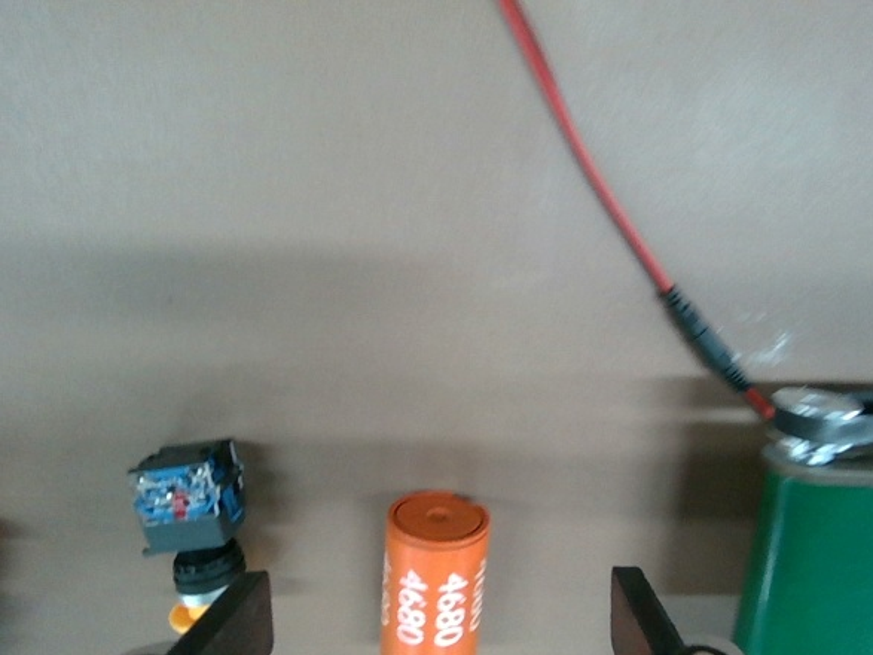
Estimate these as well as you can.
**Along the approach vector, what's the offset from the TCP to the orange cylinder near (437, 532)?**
approximately 7.9 cm

